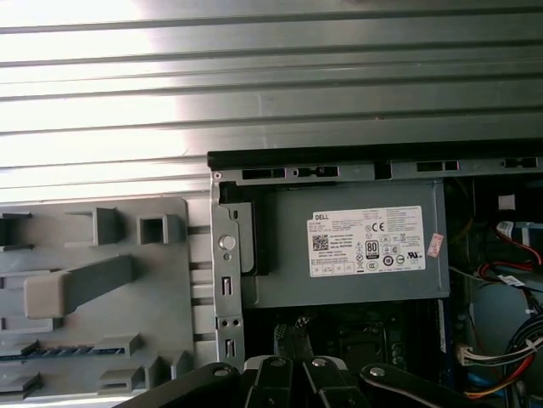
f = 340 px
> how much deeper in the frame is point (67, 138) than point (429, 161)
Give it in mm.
Approx. 163 mm
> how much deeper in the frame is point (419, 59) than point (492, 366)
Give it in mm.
Approx. 54 mm
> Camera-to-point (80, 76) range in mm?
Approx. 380 mm
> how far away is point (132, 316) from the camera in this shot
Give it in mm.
Approx. 367 mm
